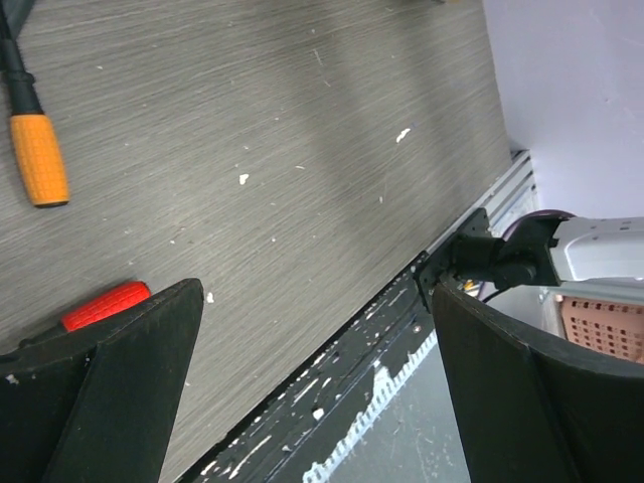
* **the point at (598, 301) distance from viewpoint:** 0.811 meters
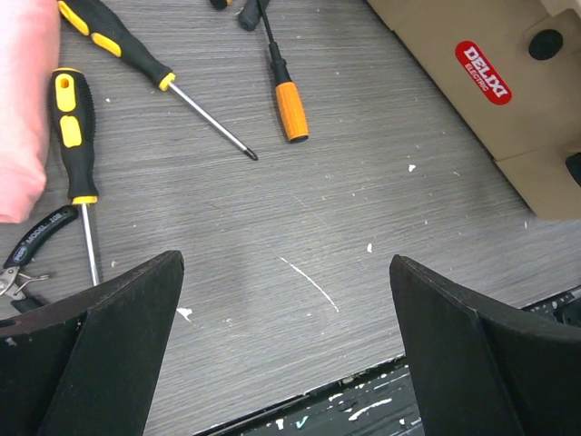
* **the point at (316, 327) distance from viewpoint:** 0.336 meters
